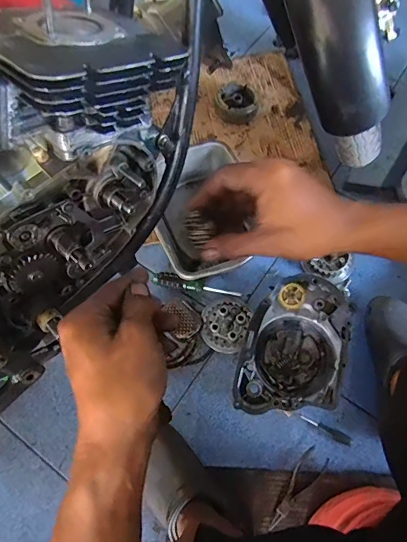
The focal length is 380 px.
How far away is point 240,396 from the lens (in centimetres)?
67.2

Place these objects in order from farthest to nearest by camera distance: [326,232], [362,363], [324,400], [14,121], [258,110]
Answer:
1. [258,110]
2. [362,363]
3. [324,400]
4. [14,121]
5. [326,232]

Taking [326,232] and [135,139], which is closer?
[326,232]

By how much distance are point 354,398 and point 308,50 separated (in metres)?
0.581

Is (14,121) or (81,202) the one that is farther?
(81,202)

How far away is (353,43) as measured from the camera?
19.73 inches

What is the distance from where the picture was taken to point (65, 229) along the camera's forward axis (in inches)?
17.04

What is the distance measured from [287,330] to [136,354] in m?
0.537

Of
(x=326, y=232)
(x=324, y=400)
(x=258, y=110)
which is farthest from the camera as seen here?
(x=258, y=110)

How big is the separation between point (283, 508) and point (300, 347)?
0.881 feet

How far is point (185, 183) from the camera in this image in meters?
0.885

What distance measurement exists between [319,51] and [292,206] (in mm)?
351

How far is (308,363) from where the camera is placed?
0.714 meters

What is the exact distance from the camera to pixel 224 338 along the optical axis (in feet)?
2.437

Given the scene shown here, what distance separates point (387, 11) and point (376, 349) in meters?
0.555

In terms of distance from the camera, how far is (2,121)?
13.14 inches

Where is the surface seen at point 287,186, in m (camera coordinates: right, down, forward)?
(0.063, -0.063, 0.286)

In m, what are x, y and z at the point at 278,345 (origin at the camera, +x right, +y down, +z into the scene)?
(0.144, 0.142, 0.728)

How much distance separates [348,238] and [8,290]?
35.4 cm

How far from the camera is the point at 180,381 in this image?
0.724 metres

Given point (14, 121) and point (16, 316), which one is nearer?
point (14, 121)

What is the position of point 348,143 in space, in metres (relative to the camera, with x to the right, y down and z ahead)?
(0.243, -0.213, 0.639)

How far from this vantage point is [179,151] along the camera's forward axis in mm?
485
